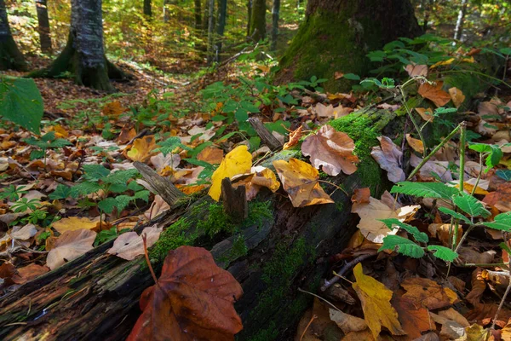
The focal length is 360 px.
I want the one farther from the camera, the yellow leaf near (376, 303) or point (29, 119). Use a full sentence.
Comparing the yellow leaf near (376, 303) with point (29, 119), the object at greater depth is point (29, 119).
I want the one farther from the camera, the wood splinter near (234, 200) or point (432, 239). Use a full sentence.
Comparing the wood splinter near (234, 200) with point (432, 239), the object at greater depth is point (432, 239).
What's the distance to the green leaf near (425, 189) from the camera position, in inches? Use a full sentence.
Looking through the camera, the green leaf near (425, 189) is about 17.0in away.
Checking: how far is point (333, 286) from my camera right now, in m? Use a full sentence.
The depth of point (333, 286) is 0.452m.
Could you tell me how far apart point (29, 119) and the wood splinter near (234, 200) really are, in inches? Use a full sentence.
As the crow flies, point (29, 119) to the wood splinter near (234, 200) is 14.7in.
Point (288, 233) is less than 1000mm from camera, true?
yep
